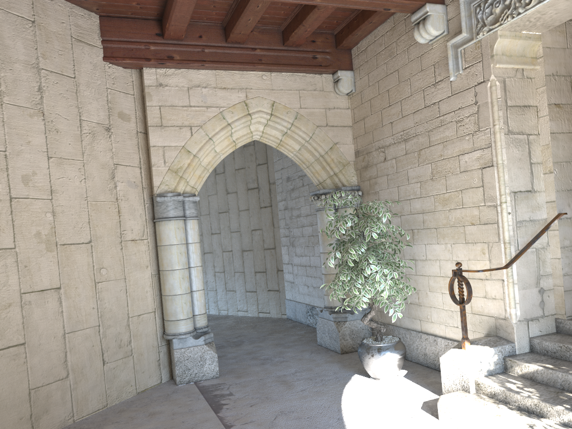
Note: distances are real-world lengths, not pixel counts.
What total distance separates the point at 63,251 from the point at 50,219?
27 cm

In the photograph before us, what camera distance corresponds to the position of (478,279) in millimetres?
3726

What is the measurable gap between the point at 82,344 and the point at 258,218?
4380 millimetres

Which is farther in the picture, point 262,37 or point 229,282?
point 229,282

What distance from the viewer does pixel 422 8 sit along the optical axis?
12.4 ft

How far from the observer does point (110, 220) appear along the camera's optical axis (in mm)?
4251

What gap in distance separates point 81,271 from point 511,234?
10.7ft

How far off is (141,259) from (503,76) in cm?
332

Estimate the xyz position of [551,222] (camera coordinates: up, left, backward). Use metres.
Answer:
(0.10, -1.83, -3.42)

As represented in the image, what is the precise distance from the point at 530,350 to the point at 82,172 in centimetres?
367

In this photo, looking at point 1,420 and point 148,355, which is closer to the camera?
point 1,420

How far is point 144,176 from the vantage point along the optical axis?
4660 millimetres

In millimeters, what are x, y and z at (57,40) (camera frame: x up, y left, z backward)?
(1556, 1807, -3908)

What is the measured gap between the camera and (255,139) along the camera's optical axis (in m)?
5.17

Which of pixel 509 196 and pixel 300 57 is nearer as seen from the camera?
pixel 509 196

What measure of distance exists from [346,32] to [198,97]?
1.60m

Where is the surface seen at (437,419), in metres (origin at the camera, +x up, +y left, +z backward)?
(-1.18, -0.98, -3.21)

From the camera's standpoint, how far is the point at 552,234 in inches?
140

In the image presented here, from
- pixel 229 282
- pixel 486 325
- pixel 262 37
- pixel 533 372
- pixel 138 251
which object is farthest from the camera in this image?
pixel 229 282

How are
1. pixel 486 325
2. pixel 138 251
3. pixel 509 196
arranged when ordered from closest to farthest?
pixel 509 196 < pixel 486 325 < pixel 138 251

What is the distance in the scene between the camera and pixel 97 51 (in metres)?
4.26

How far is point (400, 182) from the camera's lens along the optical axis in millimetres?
4571

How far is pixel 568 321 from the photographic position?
3469 millimetres
